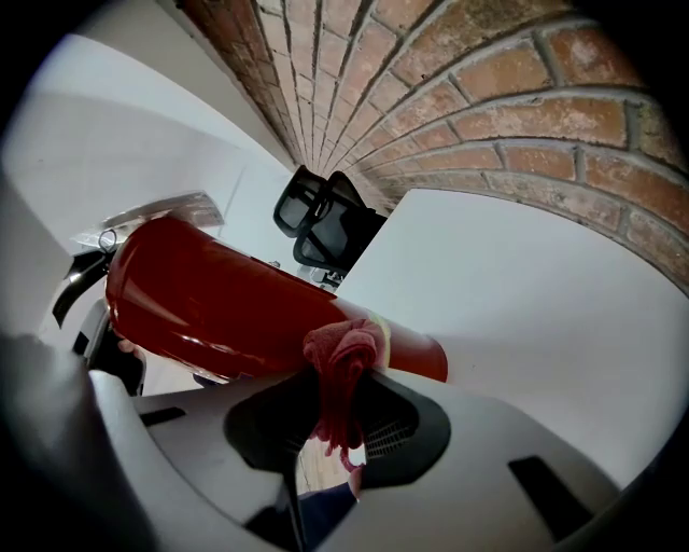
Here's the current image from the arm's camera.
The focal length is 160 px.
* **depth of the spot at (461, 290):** 249 millimeters
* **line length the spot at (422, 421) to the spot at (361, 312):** 123 millimeters
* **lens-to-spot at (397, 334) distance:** 188 millimeters
